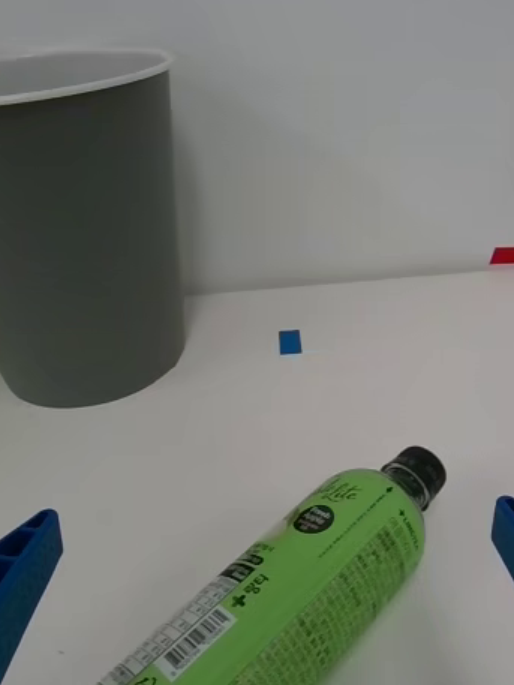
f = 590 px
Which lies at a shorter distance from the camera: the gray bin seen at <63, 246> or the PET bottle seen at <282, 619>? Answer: The PET bottle
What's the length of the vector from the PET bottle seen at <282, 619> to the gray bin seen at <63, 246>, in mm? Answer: 264mm
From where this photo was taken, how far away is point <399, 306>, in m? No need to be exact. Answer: 0.56m
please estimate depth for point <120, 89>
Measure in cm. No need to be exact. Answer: 35cm
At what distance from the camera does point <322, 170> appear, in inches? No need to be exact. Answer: 22in
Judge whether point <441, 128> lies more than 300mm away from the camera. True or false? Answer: True
